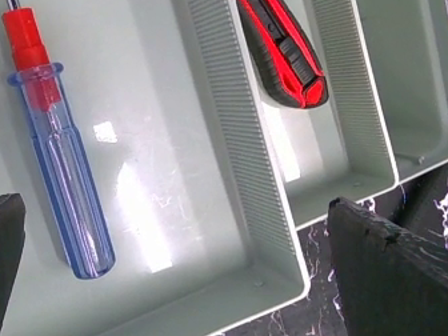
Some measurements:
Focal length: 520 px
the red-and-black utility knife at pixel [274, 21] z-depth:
330 mm.
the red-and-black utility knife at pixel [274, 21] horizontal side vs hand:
Right.
